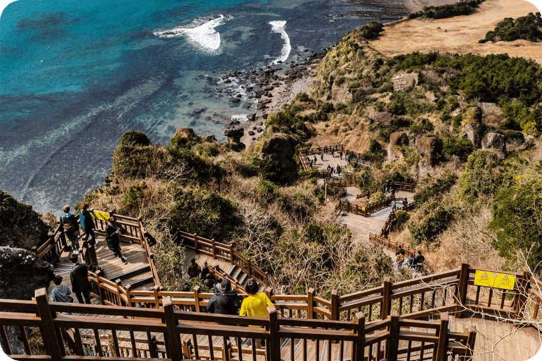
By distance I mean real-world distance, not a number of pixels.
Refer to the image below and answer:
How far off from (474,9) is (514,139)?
51567 millimetres

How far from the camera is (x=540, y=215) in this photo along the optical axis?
15.5 meters

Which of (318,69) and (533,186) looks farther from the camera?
(318,69)

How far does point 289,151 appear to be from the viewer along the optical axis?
39.5 metres

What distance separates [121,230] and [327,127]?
47.5m

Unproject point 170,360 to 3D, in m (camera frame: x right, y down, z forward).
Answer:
(-1.64, 2.92, 6.41)

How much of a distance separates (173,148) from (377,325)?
23.0 metres

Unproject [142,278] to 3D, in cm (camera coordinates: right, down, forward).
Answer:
(-438, 336, 1346)

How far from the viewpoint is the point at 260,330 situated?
6.35m

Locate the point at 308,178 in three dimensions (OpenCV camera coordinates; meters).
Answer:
(3.76, -0.21, 40.06)

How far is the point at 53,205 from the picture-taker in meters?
39.7

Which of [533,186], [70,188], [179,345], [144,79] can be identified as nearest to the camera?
[179,345]

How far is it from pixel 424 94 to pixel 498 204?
130 feet

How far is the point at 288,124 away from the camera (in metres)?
55.2

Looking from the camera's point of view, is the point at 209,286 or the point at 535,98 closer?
the point at 209,286

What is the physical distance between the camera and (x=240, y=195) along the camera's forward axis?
1023 inches

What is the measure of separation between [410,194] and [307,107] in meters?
32.8

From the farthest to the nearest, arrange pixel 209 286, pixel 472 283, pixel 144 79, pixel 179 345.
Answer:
pixel 144 79
pixel 209 286
pixel 472 283
pixel 179 345

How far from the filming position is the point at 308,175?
132 feet

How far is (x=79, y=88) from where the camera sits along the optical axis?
6391 cm

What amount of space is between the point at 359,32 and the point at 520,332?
69.9 meters

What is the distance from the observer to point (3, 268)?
1086cm

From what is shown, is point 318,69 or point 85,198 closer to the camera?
point 85,198
